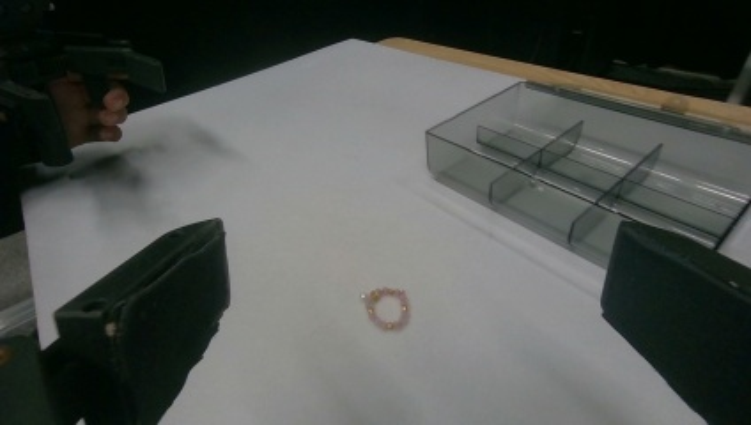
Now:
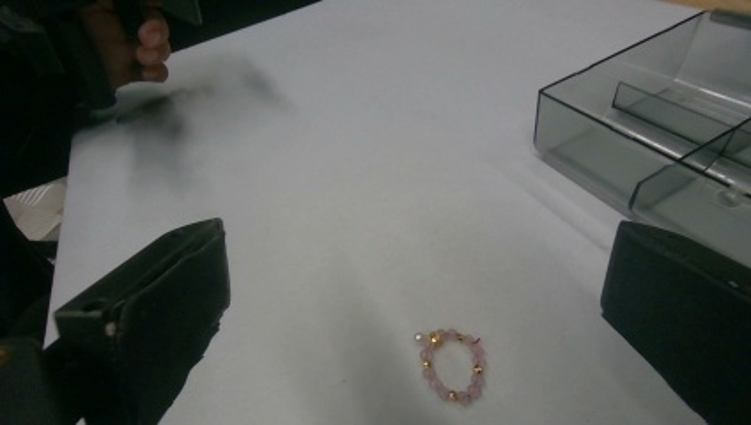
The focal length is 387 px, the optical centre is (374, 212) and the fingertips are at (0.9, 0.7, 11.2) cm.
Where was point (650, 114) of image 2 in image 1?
[502, 146]
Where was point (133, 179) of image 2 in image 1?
[100, 222]
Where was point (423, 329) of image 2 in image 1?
[365, 291]
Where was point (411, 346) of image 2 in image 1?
[359, 302]
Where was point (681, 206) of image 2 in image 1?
[522, 199]
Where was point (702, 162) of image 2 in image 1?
[528, 170]
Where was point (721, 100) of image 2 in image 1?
[541, 135]
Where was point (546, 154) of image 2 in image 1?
[438, 176]
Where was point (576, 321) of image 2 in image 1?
[465, 272]
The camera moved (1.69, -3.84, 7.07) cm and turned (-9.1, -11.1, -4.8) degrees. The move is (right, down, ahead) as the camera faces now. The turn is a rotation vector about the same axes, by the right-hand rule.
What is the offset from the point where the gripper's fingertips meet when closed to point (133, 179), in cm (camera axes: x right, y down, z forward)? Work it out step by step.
Same point in image 1: (100, 222)
Lens distortion: small
With the camera's turn undone = (100, 222) rotated by (9.1, 11.1, 4.8) degrees = (200, 144)
Disparity in x = 200 − 133 = 67 px
Pixels from centre = 200 − 374 = -174 px
Depth = (focal length × move right − pixels from centre × move ahead) / disparity = (387 × 1.69 − (-174) × 7.07) / 67 = (654.03 − (-1230.18)) / 67 = 1884.21 / 67 = 28.1 cm
Right of the camera ≈ -17.7 cm
Down from the camera ≈ -2.4 cm
From the fingertips = (right, down, depth) − fingertips = (-17.7, -2.4, 28.1) − (0.9, 0.7, 11.2) = (-18.6, -3.1, 16.9) cm
Between the fingers? no
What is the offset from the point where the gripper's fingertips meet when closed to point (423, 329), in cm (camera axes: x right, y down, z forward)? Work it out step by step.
Same point in image 1: (365, 291)
Lens distortion: small
With the camera's turn undone = (365, 291) rotated by (9.1, 11.1, 4.8) degrees = (436, 231)
Disparity in y = 231 − 329 = -98 px
Pixels from centre = 231 − 212 = 19 px
Depth = (focal length × move down − pixels from centre × move ahead) / disparity = (387 × (-3.84) − 19 × 7.07) / (-98) = (-1486.08 − 134.33) / (-98) = -1620.41 / (-98) = 16.5 cm
Right of the camera = (x − centre x) × depth / focal length = (423 − 374) × 16.5 / 387 = 2.1 cm
Down from the camera = (y − centre y) × depth / focal length = (329 − 212) × 16.5 / 387 = 5.0 cm
From the fingertips = (right, down, depth) − fingertips = (2.1, 5.0, 16.5) − (0.9, 0.7, 11.2) = (1.2, 4.3, 5.3) cm
Between the fingers? no
